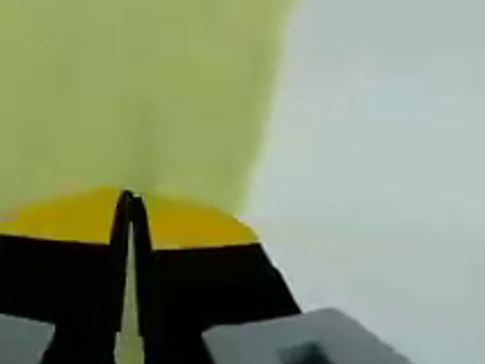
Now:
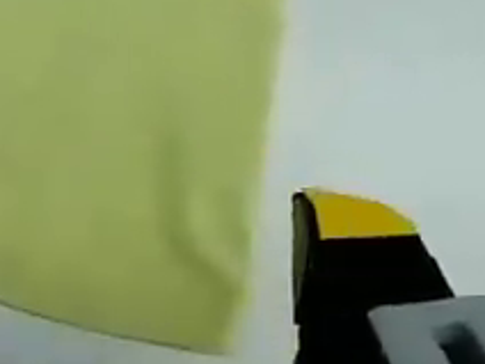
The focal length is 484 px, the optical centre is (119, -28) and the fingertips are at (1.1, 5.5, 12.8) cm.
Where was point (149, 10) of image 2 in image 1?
[147, 37]
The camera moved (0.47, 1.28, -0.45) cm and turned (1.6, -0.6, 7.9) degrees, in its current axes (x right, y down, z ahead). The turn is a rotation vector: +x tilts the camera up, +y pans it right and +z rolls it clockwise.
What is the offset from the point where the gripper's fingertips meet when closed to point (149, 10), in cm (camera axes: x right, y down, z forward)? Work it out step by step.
Match in image 1: (147, 37)
Lens distortion: small
Corrected for the turn = (147, 37) rotated by (-1.6, 0.6, -7.9) degrees = (162, 46)
Parallax in y = 46 - 10 = 36 px
Pixels from centre = 46 - (-28) = 74 px
Depth = (focal length * move down - pixels from centre * move ahead) / parallax = (484 * 1.28 - 74 * (-0.45)) / 36 = (619.52 - (-33.3)) / 36 = 652.82 / 36 = 18.1 cm
Right of the camera = (x - centre x) * depth / focal length = (149 - 119) * 18.1 / 484 = 1.1 cm
Down from the camera = (y - centre y) * depth / focal length = (10 - (-28)) * 18.1 / 484 = 1.4 cm
From the fingertips = (right, down, depth) - fingertips = (1.1, 1.4, 18.1) - (1.1, 5.5, 12.8) = (0.0, -4.1, 5.3) cm
Between the fingers? no
